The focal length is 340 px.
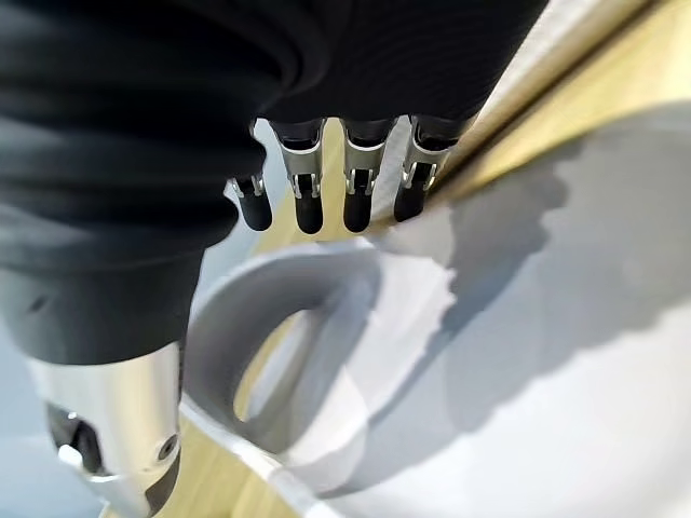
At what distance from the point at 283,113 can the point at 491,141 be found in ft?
0.409

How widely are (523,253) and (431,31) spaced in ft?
0.338

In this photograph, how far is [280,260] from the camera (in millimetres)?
150

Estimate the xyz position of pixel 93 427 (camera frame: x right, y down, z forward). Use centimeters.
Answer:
(-4.4, 2.9, 6.4)

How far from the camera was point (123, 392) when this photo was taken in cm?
6.3

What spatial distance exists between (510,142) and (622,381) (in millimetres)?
106

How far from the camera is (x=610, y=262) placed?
11.8 cm

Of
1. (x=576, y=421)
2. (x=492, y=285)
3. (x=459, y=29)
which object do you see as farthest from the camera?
(x=492, y=285)

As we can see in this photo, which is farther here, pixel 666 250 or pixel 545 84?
pixel 545 84

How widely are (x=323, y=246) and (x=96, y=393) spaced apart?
0.106m

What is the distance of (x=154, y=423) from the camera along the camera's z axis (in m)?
0.071

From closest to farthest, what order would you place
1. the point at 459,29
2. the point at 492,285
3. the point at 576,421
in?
the point at 459,29
the point at 576,421
the point at 492,285

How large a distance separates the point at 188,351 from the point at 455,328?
0.114 metres

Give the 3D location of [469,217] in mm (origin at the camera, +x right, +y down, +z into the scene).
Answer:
(60, -25, 147)

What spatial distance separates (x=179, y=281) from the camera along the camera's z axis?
6.1 cm

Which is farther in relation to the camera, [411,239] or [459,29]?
[411,239]

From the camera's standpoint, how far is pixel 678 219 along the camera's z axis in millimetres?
109

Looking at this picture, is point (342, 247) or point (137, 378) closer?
point (137, 378)

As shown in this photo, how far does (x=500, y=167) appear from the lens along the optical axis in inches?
5.97

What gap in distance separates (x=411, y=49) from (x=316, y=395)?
134mm

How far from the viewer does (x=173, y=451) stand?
0.080m

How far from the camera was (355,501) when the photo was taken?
4.85 inches

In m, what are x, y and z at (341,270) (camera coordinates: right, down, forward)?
(0.006, -0.002, 0.158)
